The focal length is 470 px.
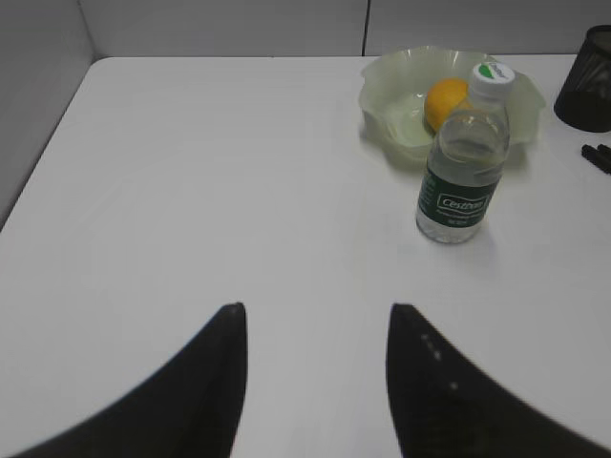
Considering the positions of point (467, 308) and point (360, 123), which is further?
point (360, 123)

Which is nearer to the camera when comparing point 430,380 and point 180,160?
point 430,380

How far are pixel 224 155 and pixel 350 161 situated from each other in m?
0.146

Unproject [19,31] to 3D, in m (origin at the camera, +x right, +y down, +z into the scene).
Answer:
(-0.300, -0.190, 0.497)

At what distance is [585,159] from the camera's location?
0.546m

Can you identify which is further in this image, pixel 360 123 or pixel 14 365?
pixel 360 123

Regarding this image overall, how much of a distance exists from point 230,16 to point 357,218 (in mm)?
370

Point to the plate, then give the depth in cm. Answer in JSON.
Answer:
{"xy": [401, 87], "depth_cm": 61.1}

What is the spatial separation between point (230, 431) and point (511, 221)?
438 millimetres

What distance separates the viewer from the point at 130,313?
15.67 inches

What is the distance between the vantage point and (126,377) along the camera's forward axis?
0.360 metres

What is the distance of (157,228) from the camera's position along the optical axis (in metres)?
0.464

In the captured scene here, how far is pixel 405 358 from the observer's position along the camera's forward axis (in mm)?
100

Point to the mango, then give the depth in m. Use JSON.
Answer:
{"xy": [443, 100], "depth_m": 0.544}

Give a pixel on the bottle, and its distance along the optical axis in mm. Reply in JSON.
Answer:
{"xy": [465, 162], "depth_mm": 387}

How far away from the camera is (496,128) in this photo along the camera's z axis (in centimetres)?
37.2

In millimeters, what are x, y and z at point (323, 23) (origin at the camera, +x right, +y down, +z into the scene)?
(25, -269, 673)

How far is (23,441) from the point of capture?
32.7 centimetres

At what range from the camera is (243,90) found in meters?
0.639

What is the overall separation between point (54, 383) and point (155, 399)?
0.340 metres
